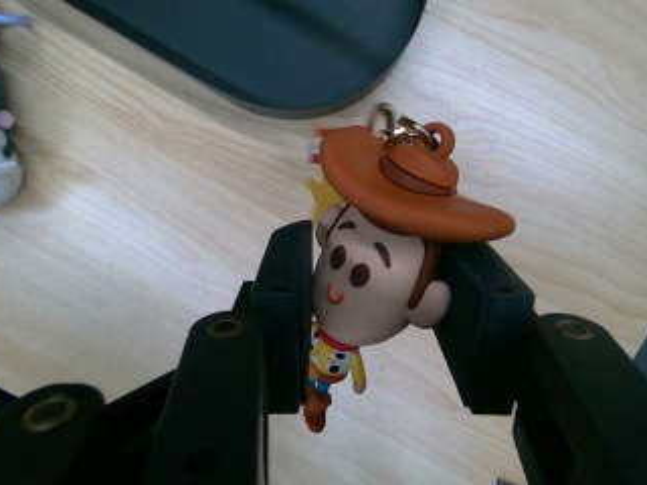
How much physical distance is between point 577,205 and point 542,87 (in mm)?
76

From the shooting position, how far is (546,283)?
0.275 meters

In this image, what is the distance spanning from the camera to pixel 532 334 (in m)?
0.071

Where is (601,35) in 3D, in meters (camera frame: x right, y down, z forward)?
(0.170, -0.127, 0.263)

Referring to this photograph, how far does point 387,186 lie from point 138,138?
230 millimetres

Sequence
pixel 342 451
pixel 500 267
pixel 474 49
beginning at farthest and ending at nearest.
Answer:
pixel 342 451 > pixel 474 49 > pixel 500 267

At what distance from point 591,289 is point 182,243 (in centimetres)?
26.0

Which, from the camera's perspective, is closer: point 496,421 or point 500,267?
point 500,267

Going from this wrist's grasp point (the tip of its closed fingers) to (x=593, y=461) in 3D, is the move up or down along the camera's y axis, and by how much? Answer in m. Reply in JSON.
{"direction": "down", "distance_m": 0.019}

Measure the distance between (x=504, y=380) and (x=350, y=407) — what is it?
0.222 m

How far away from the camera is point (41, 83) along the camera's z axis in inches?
10.55

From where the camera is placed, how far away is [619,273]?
274 mm

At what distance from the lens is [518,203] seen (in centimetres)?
27.1

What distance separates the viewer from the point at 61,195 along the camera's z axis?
0.897 feet

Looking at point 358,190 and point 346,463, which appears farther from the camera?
point 346,463

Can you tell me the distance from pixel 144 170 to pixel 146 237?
4.1 cm

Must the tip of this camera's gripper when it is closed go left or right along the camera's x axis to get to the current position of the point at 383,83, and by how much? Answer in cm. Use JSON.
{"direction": "right", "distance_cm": 2.5}

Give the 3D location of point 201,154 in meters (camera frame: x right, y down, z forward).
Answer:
(-0.074, -0.054, 0.270)

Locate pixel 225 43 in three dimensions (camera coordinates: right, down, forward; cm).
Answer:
(-5.8, -11.9, 26.3)

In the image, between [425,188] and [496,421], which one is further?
[496,421]

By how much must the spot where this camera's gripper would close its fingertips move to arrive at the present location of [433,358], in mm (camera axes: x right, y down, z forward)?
(59, 68, 167)

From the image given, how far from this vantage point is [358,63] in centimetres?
26.3

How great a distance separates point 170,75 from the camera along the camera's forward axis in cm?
26.7

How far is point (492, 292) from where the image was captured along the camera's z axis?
0.241ft

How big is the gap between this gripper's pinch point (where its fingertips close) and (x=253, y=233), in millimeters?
171

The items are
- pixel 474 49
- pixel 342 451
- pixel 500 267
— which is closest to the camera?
pixel 500 267
